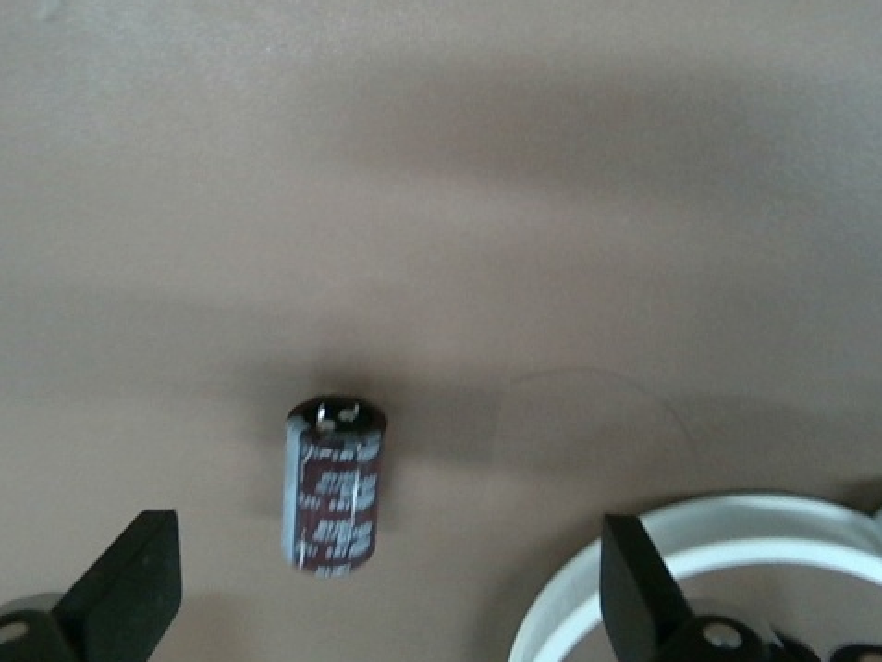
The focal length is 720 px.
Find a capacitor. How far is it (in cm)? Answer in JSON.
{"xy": [331, 431], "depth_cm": 21.0}
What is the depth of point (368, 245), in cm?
21.7
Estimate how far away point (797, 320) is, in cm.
22.0
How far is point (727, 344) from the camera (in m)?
0.222
